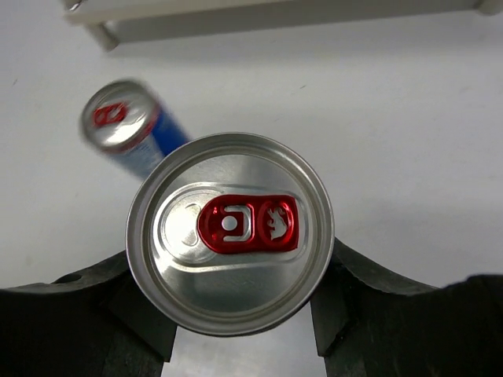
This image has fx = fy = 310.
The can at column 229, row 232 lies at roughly 7 cm from the camera.
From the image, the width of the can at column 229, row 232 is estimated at 5 cm.
